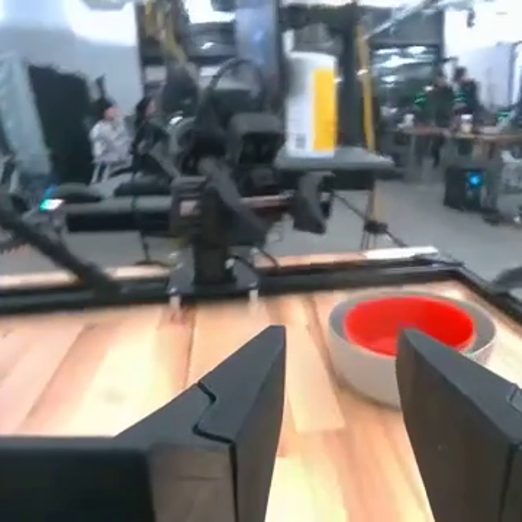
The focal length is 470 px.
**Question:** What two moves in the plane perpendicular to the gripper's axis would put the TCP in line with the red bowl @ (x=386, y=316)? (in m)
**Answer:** 0.071 m right, then 0.169 m down.

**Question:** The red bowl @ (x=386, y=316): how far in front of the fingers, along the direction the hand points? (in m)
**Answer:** Approx. 0.345 m.

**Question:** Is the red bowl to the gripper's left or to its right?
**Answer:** Right.

